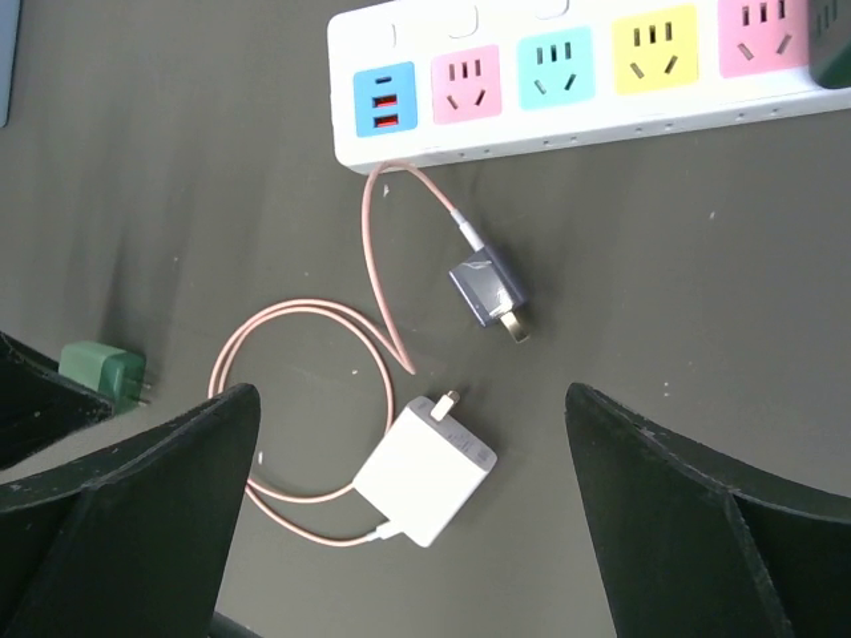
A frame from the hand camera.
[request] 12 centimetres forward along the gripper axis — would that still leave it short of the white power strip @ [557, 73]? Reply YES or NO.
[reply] YES
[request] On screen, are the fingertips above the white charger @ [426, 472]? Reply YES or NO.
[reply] YES
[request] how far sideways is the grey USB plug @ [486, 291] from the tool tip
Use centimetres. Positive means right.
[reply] 3.3
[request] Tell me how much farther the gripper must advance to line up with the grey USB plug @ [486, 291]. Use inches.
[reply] 3.7
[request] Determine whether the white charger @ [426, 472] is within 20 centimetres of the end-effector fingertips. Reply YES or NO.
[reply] YES
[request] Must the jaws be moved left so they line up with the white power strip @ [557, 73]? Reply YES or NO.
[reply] NO
